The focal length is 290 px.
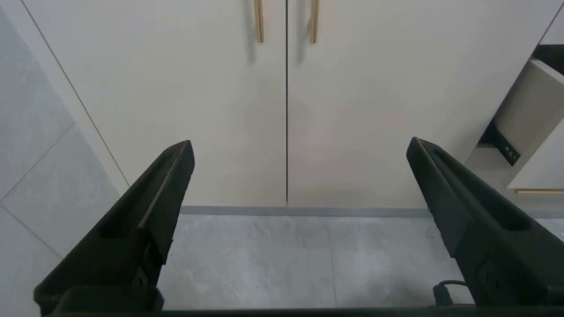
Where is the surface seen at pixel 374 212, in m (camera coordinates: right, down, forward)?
(0.286, 0.147, 0.861)

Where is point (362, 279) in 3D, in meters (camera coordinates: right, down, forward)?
(0.214, 0.300, 0.738)

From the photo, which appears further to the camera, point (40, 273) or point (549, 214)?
point (549, 214)

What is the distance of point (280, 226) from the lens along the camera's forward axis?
855 mm

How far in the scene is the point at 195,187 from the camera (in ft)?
2.37

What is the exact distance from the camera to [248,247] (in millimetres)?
811

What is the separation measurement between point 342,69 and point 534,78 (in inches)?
12.80

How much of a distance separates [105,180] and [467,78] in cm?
80.5

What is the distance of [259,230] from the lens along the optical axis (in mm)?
849

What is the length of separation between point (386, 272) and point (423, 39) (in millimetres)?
568

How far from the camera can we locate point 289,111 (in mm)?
567

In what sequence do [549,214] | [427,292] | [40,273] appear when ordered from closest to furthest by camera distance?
1. [40,273]
2. [427,292]
3. [549,214]

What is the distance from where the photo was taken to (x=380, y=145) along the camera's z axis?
24.56 inches

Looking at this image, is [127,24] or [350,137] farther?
[350,137]

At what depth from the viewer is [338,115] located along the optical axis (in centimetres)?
57.1

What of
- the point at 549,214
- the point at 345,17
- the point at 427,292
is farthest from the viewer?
the point at 549,214

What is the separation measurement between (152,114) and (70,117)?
0.17 meters

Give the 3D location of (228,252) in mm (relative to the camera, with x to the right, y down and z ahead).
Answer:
(-143, 248, 802)

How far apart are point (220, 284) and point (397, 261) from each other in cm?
47.5

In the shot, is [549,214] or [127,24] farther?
[549,214]

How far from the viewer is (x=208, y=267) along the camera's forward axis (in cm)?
77.3

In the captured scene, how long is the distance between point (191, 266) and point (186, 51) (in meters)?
0.56

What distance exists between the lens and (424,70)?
0.50 meters
